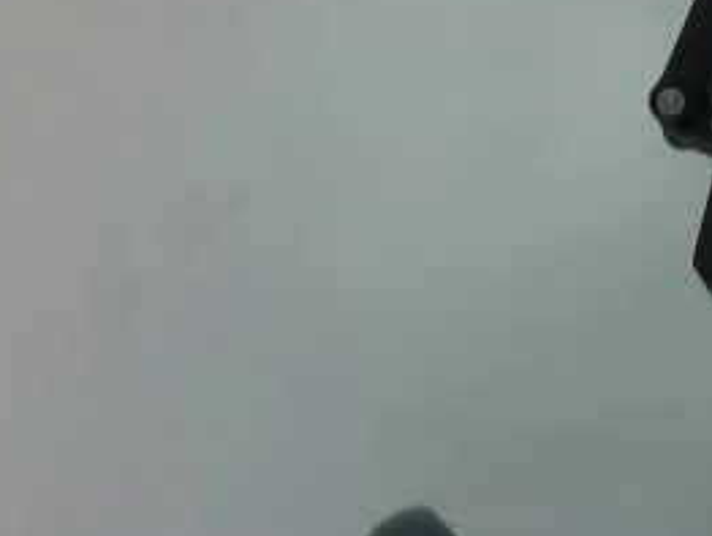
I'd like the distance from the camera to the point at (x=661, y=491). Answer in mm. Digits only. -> 364
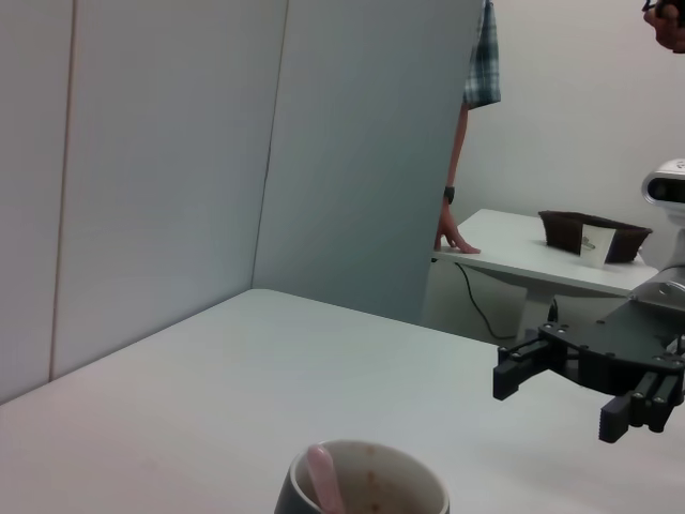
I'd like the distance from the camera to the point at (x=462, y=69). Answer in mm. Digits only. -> 1189
